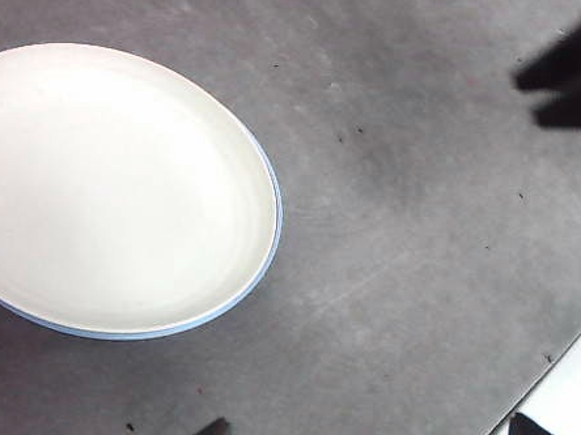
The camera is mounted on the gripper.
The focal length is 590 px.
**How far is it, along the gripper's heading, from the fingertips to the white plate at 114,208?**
roughly 23.0 cm

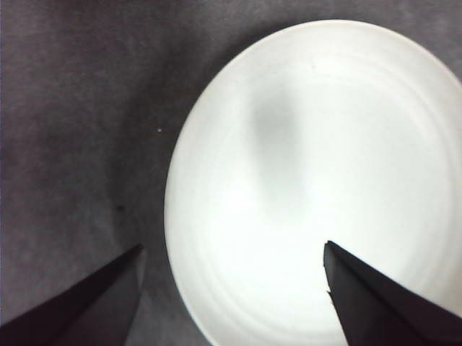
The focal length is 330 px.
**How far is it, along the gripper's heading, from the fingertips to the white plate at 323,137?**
roughly 9.4 cm

